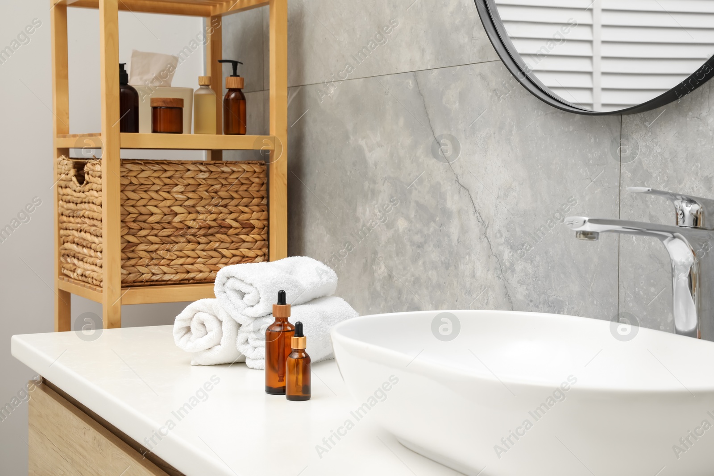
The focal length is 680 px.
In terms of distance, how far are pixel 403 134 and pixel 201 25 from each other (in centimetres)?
100

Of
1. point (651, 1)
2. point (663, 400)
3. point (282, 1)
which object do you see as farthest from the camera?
point (282, 1)

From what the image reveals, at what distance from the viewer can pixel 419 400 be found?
66 centimetres

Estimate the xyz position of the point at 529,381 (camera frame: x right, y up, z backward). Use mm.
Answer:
(148, -123, -584)

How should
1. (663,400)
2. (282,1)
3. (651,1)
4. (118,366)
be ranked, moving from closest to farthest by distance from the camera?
(663,400) → (651,1) → (118,366) → (282,1)

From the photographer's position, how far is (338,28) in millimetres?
1569

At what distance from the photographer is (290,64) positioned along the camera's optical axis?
69.3 inches

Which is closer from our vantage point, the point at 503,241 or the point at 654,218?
the point at 654,218

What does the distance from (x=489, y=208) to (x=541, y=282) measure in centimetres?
17

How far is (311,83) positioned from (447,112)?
50cm

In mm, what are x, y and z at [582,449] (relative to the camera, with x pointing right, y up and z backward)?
(188, -177, -569)

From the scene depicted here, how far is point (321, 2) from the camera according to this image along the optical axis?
5.32ft

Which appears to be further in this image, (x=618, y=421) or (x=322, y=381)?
(x=322, y=381)

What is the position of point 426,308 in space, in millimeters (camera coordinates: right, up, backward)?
(139, -141, -1360)

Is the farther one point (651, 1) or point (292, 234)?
point (292, 234)

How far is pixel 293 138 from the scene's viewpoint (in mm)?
1769

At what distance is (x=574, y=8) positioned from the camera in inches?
41.0

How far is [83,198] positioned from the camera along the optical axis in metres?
1.61

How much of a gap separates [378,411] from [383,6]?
3.20 feet

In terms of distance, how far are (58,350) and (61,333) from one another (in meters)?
0.17

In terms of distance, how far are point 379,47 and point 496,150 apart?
0.41 metres

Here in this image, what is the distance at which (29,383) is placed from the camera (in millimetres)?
1229

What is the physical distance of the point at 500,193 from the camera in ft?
3.90
